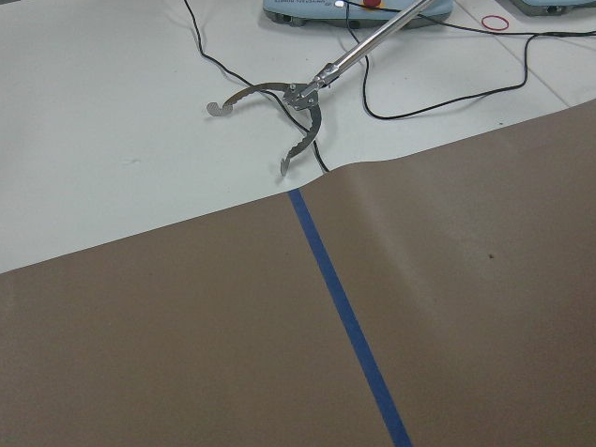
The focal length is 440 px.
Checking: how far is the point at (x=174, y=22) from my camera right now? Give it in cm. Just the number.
73.5

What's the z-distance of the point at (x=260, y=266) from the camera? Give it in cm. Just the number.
33.5

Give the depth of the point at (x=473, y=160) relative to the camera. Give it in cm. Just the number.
38.6

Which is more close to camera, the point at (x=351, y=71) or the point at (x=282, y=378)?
point at (x=282, y=378)

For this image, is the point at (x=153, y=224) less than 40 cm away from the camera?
No.

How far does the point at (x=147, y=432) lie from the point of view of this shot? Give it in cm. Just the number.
27.3

